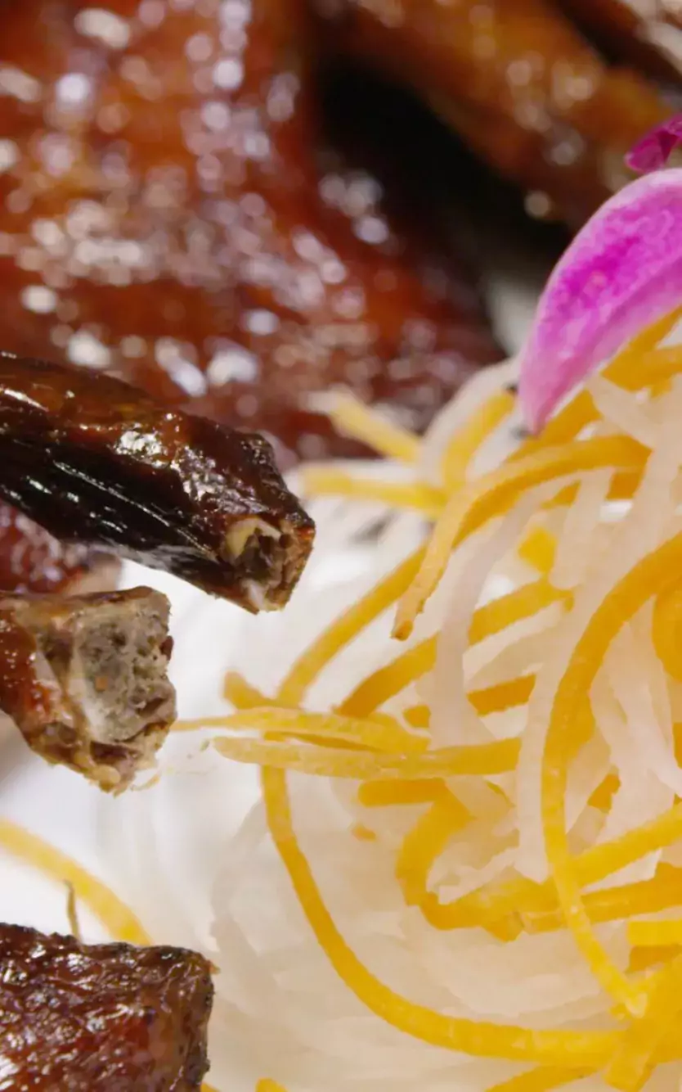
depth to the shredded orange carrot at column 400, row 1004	6 inches.
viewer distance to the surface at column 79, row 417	6 inches.
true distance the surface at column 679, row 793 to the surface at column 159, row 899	2 inches.
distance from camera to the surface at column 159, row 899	6 inches.
